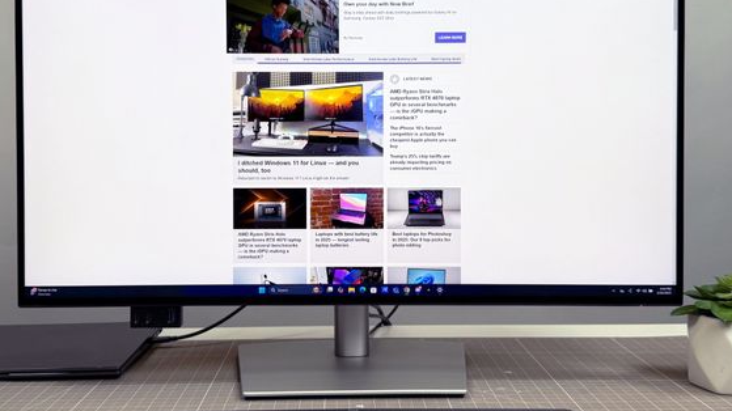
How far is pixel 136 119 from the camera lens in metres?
0.84

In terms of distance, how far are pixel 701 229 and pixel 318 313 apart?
0.84 m

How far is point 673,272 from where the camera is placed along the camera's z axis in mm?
871

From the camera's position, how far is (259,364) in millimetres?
904

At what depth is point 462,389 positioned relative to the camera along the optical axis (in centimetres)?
83

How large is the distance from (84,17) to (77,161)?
17 centimetres

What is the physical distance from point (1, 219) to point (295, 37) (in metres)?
0.99

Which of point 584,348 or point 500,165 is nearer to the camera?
point 500,165

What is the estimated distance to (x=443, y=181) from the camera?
2.83 ft

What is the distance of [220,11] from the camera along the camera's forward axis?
85cm

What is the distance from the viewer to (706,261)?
159 cm

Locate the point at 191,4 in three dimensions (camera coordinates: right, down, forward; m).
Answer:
(-0.20, -0.23, 0.84)

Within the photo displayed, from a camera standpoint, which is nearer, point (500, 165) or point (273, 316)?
point (500, 165)

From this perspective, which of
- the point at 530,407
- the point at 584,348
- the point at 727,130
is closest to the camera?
the point at 530,407

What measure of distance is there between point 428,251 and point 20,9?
547 mm

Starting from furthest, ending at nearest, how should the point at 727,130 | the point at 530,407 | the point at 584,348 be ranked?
the point at 727,130 > the point at 584,348 > the point at 530,407

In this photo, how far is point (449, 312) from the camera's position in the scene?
161 cm

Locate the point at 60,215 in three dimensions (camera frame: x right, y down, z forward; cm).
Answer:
(-35, 1, 84)

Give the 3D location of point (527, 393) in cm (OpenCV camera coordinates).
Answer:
(18, 22, 85)

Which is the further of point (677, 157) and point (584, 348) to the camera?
point (584, 348)

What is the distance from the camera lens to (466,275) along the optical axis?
870 mm

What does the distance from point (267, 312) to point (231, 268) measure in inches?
29.2

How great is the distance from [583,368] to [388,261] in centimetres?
29
